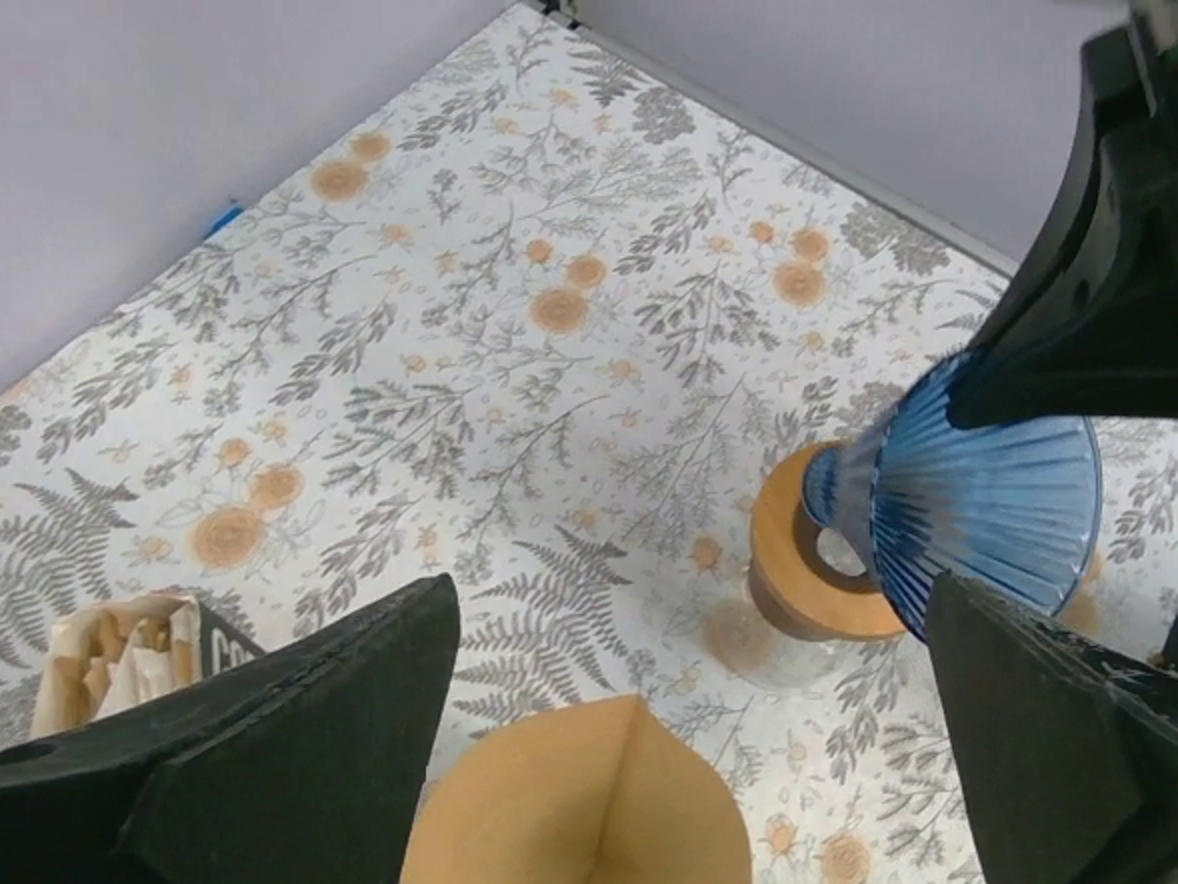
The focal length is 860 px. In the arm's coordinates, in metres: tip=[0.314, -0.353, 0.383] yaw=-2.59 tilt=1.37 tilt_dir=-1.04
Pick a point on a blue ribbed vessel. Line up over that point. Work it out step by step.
Blue ribbed vessel: at (943, 499)
Where the gripper would land: (634, 775)
Error right in the image ≈ 0.091 m
Error up in the image ≈ 0.073 m
Image right, in the arm's axes = (cos(yaw), sin(yaw)) = (cos(-2.59), sin(-2.59)) = (-0.852, -0.524)
Image up, in the arm's axes = (-sin(yaw), cos(yaw)) = (0.524, -0.852)
Move = error right · image right + error up · image up = 0.091 · (-0.852, -0.524) + 0.073 · (0.524, -0.852) = (-0.039, -0.110) m
Goal = tip + move = (0.314, -0.353) + (-0.039, -0.110) = (0.275, -0.463) m
Distance to move = √((-0.039)² + (-0.110)²) = 0.117 m
Lined up before the move (within 0.02 m)? 0.117 ≥ 0.02, so no
